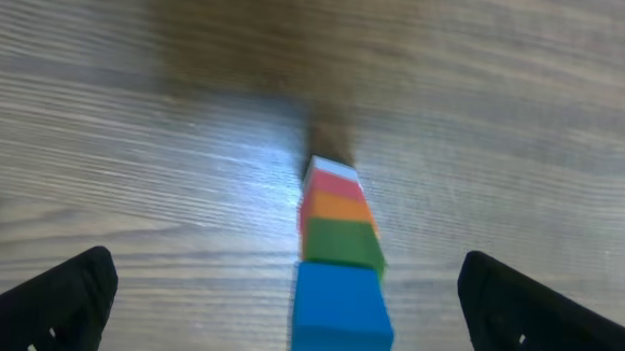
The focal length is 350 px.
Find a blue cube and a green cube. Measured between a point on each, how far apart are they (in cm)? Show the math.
Blue cube: pixel (341, 318), depth ≈ 9.8 cm
Green cube: pixel (341, 243), depth ≈ 12.8 cm
Offset in the image plane ≈ 1.4 cm
Depth offset = 12.8 − 9.8 = 3.0 cm
Straight-line distance = √(offset in the image plane² + depth offset²) = √(1.4² + 3.0²) = 3.3 cm
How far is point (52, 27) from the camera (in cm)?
19.2
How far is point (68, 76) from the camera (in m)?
0.200
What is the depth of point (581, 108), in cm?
19.6
